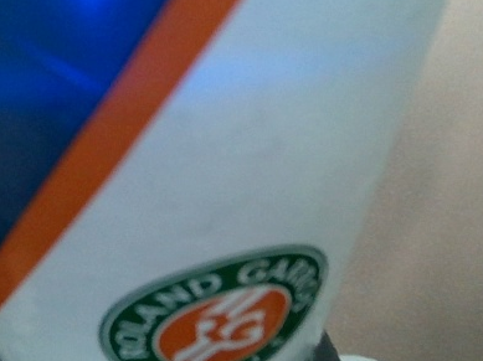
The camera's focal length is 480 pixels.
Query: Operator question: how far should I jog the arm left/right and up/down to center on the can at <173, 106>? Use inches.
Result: Right 0.3 inches, up 3.1 inches.
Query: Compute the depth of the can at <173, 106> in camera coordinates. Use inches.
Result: 2.0 inches.
